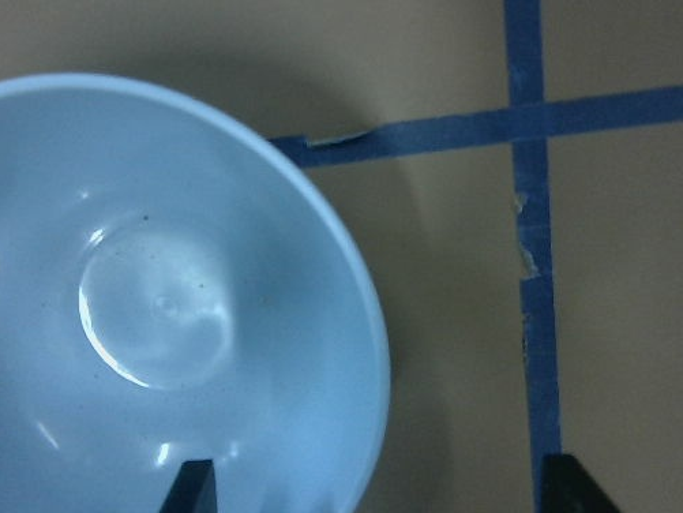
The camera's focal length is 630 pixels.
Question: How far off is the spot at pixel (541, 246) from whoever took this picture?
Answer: 0.19 metres

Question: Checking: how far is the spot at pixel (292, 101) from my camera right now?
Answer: 0.18 metres

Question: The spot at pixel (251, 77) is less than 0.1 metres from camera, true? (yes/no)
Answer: no

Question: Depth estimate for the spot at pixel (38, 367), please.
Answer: 0.19 metres

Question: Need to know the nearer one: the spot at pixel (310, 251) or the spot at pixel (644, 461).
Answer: the spot at pixel (310, 251)

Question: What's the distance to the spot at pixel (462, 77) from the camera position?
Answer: 0.18 metres

